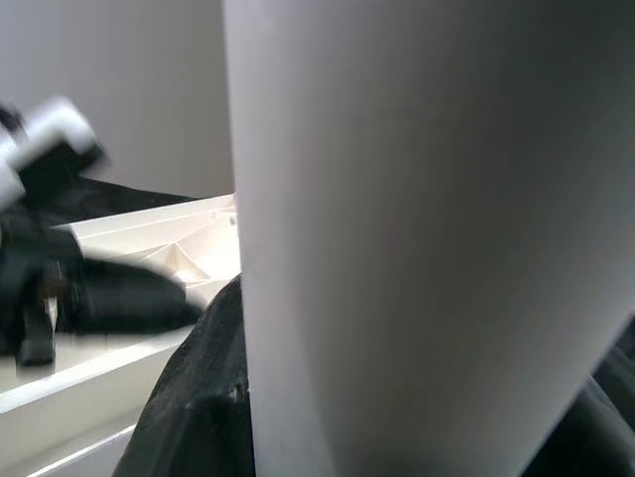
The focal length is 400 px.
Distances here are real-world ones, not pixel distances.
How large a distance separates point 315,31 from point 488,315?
0.133 ft

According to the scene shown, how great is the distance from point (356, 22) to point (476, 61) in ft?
0.042

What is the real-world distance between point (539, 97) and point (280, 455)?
59 mm

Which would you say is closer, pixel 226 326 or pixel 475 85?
pixel 475 85

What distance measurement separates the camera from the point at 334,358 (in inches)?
2.25

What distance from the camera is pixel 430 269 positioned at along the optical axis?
1.97 inches

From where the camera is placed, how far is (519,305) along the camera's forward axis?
5.2 cm

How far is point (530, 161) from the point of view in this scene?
0.044 m

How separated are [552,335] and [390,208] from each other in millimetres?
30

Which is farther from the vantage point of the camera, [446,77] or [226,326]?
[226,326]

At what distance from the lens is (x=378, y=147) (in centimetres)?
4.5

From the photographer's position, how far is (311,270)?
0.174ft

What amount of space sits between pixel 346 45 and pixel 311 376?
0.145 feet

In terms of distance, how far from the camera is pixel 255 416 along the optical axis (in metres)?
0.060

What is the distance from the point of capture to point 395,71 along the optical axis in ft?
0.138

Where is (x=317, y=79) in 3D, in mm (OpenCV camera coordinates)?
(0, -16, 44)

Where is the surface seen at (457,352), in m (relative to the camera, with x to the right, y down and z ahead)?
(0.019, 0.017, 0.055)

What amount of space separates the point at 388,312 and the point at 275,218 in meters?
0.019

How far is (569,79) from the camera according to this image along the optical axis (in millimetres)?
41

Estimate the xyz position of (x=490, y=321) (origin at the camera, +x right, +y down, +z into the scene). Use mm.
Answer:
(22, 12, 53)
